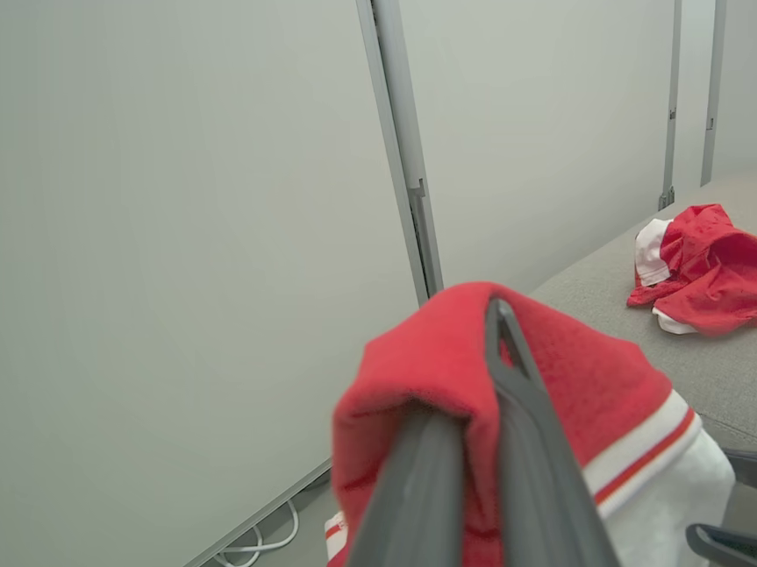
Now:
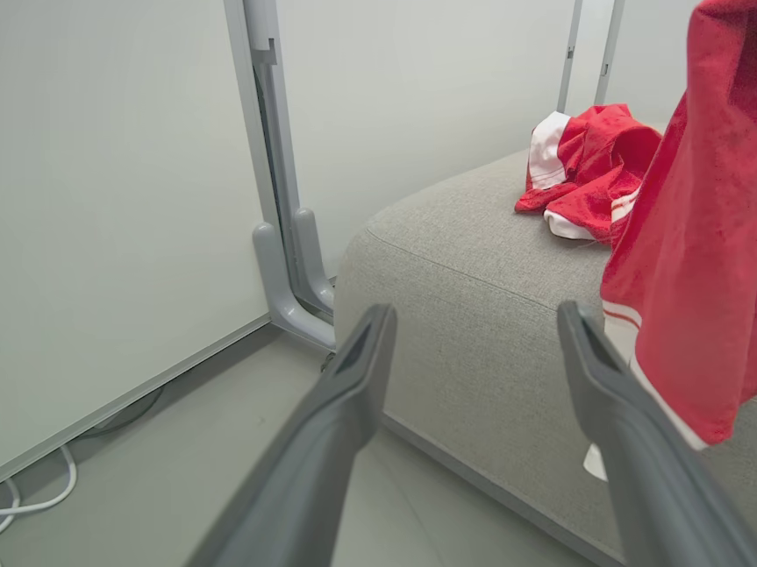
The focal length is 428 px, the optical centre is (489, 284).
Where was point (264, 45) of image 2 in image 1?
[416, 184]
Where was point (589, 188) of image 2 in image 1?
[690, 290]
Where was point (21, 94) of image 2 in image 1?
[272, 256]
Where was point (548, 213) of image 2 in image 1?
[656, 311]
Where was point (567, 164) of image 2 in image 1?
[670, 264]
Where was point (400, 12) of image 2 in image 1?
[513, 129]
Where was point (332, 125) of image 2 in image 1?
[466, 230]
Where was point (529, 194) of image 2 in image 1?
[638, 290]
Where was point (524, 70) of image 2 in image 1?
[626, 142]
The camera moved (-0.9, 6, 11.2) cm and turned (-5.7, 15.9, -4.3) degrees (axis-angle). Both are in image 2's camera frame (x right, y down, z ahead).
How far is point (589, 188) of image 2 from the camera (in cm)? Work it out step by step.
Same point in image 1: (690, 290)
Lens distortion: small
Without the rotation = (690, 290) rotated by (5.7, -15.9, 4.3) degrees = (560, 258)
Disparity in y = 258 - 188 = 70 px
Pixels from centre = 258 - 284 = -26 px
Depth = (focal length × move down - pixels from centre × move ahead) / disparity = (428 × 6 - (-26) × 11.2) / 70 = (2568 - (-291.2)) / 70 = 2859.2 / 70 = 40.8 cm
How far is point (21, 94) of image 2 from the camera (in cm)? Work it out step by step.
Same point in image 1: (272, 256)
Lens distortion: too large to triangulate
Depth by eye ≈ 38.7 cm
